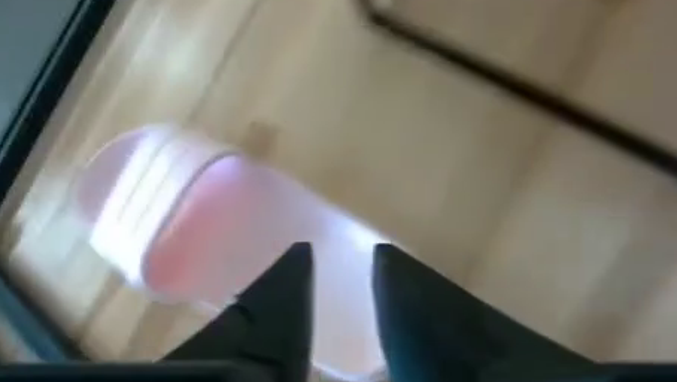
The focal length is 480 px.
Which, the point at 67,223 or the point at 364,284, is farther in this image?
the point at 67,223

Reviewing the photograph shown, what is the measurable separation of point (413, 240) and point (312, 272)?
0.181 metres

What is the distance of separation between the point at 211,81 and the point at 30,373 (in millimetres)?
323

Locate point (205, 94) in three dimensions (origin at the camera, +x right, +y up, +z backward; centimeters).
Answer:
(-9.5, 6.8, -33.4)

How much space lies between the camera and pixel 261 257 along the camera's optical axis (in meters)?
0.285

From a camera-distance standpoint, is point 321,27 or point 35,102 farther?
point 35,102

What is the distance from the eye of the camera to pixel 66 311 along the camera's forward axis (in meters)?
0.340

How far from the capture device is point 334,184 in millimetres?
291

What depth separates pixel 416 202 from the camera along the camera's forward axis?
27.3 cm

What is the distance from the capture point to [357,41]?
303 millimetres

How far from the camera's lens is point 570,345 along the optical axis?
232 mm

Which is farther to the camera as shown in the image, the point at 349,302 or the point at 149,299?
the point at 149,299

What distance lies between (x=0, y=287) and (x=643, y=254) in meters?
0.414

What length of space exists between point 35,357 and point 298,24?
0.295 meters

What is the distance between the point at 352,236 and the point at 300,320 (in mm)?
197

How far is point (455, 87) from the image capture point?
0.909 ft

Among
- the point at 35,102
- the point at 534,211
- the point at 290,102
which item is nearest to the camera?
the point at 534,211

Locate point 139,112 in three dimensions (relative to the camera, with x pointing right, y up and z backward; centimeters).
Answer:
(-15.1, 5.9, -35.2)

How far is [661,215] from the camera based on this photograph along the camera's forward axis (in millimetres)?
232

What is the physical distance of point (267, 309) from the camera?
0.072 m

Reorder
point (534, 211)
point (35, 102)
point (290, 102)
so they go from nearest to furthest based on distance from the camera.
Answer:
point (534, 211) → point (290, 102) → point (35, 102)

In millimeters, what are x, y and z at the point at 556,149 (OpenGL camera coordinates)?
(110, 21, -253)

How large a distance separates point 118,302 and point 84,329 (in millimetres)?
36
